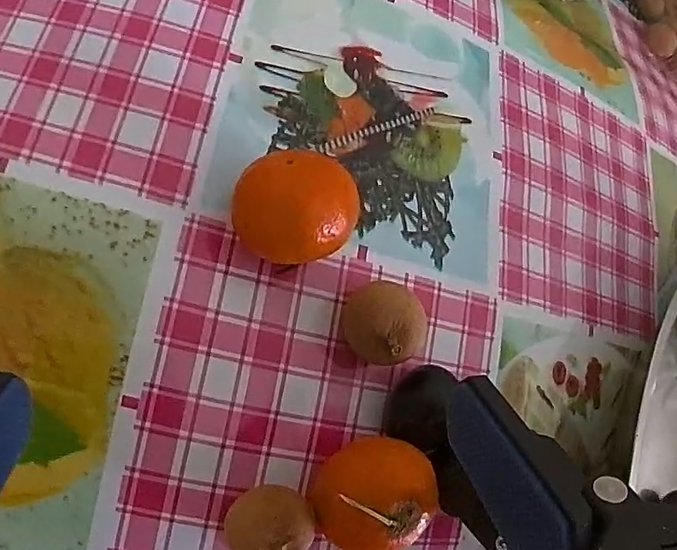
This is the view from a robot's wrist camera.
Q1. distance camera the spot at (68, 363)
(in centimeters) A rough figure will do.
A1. The spot at (68, 363) sits about 14 cm away.

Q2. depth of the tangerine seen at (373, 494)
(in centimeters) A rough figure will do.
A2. About 14 cm.

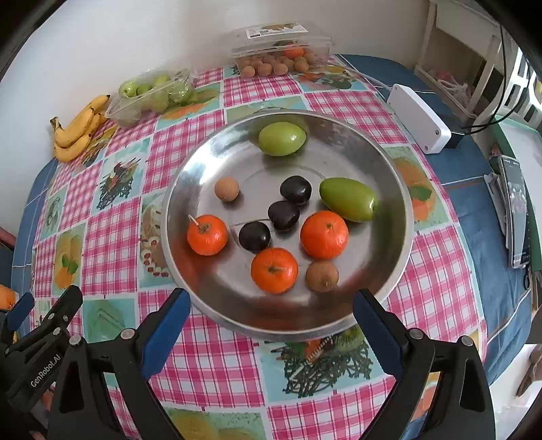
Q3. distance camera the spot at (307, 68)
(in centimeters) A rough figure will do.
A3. The spot at (307, 68) sits about 29 cm away.

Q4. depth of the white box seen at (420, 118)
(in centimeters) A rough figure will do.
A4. About 19 cm.

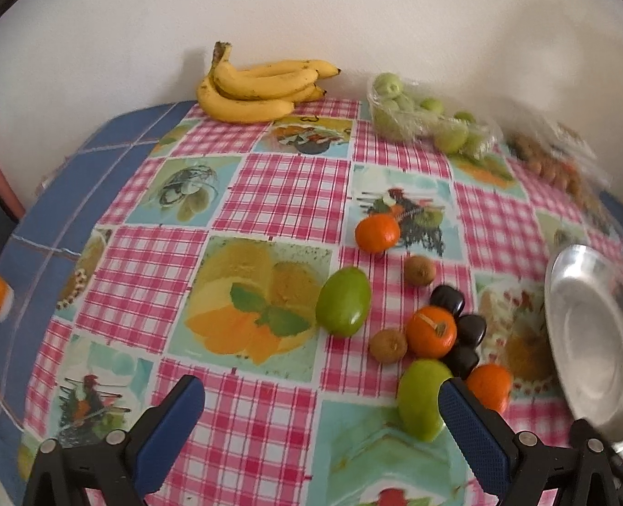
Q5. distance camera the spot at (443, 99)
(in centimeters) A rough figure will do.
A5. The spot at (443, 99) sits about 38 cm away.

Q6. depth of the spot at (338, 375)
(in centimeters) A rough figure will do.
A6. About 18 cm.

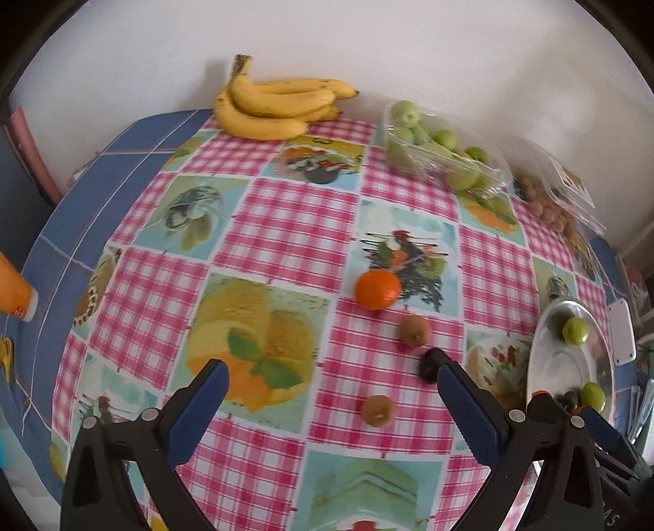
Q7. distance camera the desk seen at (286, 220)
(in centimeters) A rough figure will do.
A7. The desk seen at (286, 220) sits about 25 cm away.

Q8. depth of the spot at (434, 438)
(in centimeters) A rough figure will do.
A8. About 16 cm.

